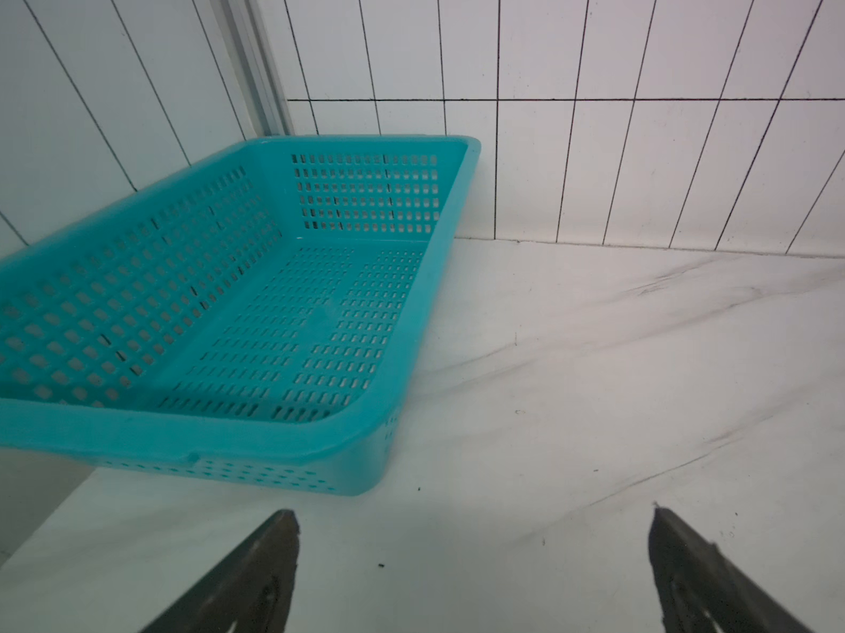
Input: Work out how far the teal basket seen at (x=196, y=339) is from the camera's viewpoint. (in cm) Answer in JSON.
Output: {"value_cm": 30.5}
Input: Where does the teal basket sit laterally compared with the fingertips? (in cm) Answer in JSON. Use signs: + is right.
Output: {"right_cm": -22.2}
